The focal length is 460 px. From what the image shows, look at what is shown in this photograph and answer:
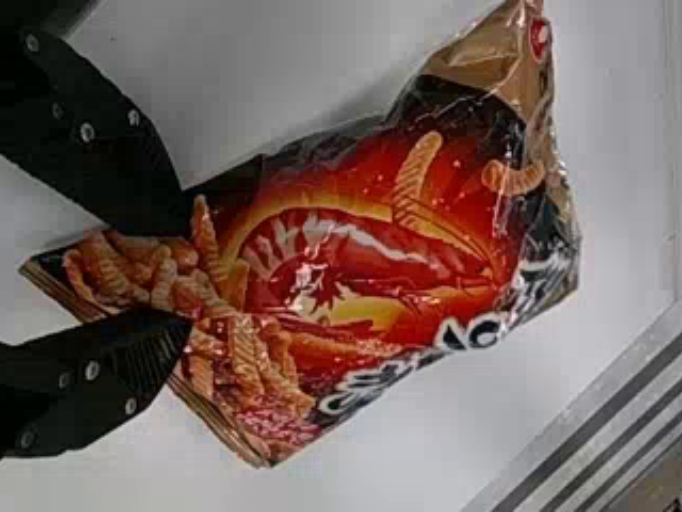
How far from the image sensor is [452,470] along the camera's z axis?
48.8 centimetres

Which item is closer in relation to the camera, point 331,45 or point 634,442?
point 331,45

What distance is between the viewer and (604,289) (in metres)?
0.44

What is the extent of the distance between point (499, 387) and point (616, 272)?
15.4 cm

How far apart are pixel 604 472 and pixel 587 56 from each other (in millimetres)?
5102

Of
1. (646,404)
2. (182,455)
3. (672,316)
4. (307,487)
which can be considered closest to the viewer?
(182,455)

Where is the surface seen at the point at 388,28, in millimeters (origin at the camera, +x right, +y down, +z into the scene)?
(22, -104, 210)

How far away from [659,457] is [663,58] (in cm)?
641.1

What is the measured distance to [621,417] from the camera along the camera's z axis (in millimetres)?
3556

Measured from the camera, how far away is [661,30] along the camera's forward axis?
287 mm

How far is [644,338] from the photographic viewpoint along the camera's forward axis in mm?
2897

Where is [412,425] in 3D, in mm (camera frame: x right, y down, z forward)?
(61, 145, 397)

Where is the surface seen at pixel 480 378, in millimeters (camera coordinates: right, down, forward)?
(124, 109, 413)

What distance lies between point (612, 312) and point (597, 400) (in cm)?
311.4

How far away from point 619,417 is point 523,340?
12.673 ft

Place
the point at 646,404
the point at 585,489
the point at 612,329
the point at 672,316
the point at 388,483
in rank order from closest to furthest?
1. the point at 388,483
2. the point at 612,329
3. the point at 672,316
4. the point at 646,404
5. the point at 585,489

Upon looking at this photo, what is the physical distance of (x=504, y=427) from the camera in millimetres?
495

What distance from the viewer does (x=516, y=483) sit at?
10.422 feet

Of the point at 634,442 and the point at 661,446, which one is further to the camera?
the point at 661,446

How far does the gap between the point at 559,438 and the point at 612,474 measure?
6.695ft

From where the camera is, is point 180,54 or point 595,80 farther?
point 595,80

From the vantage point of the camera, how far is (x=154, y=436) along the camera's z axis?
0.26 metres

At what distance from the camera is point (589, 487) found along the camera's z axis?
170.08 inches
